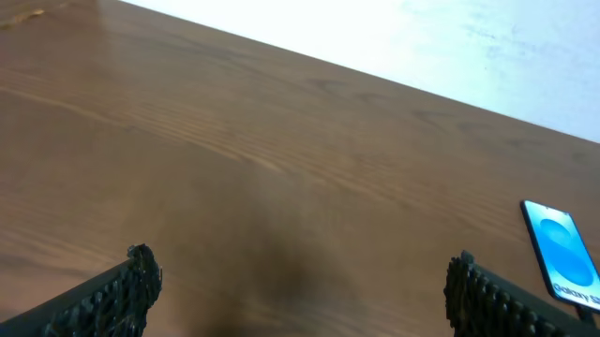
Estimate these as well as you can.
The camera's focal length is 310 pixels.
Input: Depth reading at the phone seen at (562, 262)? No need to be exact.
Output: 391 millimetres.
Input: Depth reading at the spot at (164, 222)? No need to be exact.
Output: 320 millimetres.
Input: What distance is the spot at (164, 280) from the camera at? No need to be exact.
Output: 281 millimetres.
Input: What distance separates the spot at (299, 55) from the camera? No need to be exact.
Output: 646 millimetres.
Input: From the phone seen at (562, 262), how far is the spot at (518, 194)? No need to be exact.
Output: 124 millimetres.
